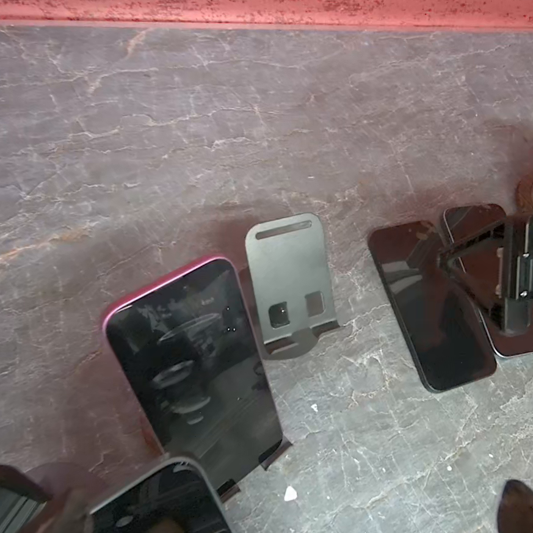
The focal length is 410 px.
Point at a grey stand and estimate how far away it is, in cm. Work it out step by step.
Pixel: (287, 276)
Endpoints: (281, 219), (303, 342)
Size in the image = sqrt((303 - 281)^2 + (342 - 219)^2) = 125 px
Physical size ≈ 8.4 cm
Depth = focal length * physical size / size in the image = 410 * 8.4 / 125 = 27.6 cm
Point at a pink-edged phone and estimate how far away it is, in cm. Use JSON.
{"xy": [195, 364], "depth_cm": 22.2}
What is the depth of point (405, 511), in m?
0.30
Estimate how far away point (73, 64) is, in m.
0.43
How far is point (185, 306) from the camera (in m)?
0.21
